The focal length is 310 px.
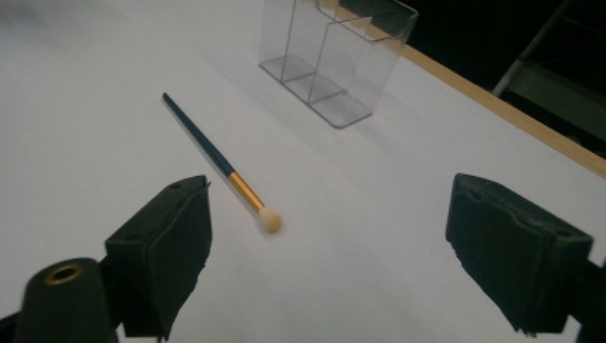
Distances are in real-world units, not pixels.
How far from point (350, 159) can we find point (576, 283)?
0.683ft

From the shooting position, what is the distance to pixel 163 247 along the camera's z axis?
6.5 cm

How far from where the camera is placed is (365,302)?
18.3cm

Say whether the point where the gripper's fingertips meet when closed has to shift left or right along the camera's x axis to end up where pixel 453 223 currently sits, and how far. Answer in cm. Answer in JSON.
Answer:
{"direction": "right", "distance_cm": 3.5}

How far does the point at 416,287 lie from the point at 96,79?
30.3 centimetres

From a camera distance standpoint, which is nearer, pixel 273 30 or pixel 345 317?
pixel 345 317

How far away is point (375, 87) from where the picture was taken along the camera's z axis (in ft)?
0.945

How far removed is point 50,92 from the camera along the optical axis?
0.245m

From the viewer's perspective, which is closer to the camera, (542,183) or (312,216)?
(312,216)

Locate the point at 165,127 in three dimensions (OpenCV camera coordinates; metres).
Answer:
(-0.109, -0.034, 0.245)

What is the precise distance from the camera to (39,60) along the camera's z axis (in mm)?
268

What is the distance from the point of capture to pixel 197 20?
38.0 cm

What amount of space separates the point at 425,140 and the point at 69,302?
309 millimetres

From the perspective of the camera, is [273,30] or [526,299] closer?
[526,299]

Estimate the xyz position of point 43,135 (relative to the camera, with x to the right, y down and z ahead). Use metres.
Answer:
(-0.181, -0.025, 0.215)

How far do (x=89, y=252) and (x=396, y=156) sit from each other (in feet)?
0.783

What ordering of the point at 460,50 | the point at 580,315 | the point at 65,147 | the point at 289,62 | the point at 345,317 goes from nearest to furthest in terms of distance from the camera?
the point at 580,315
the point at 345,317
the point at 65,147
the point at 289,62
the point at 460,50

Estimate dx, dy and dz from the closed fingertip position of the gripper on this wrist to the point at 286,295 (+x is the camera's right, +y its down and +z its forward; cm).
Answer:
(-1.8, 6.4, 6.3)

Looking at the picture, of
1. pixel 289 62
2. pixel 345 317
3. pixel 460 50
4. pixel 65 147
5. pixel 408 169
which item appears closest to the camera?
pixel 345 317

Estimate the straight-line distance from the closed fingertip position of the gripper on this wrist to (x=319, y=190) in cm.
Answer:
12.3

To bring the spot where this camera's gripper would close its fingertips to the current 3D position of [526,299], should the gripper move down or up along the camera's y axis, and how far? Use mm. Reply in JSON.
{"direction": "down", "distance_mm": 21}

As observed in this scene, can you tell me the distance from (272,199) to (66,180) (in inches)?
5.16

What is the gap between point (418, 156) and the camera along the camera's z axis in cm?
28.9

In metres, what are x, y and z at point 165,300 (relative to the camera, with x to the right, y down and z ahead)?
(-0.029, 0.028, 0.066)

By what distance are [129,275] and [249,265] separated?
0.416 ft

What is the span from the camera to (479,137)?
333 millimetres

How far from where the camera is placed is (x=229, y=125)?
26.3 centimetres
